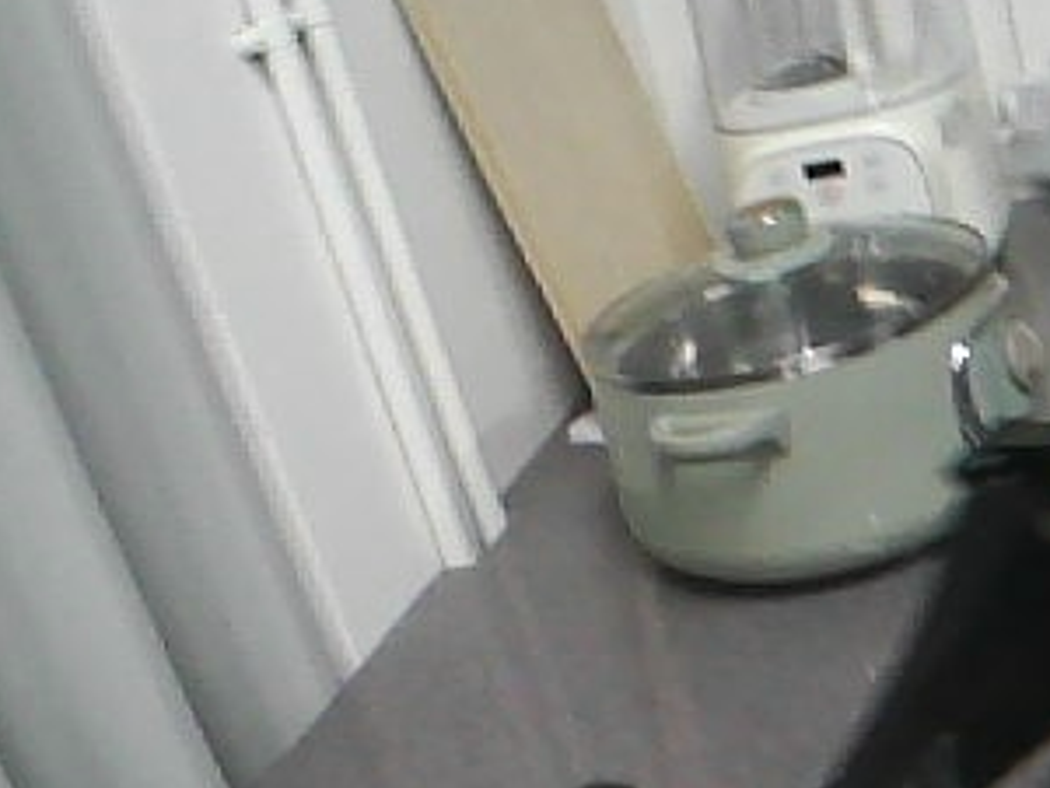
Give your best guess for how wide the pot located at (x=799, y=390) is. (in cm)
23.4 cm or so.
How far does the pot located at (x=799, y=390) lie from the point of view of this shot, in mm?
About 871 mm from the camera.
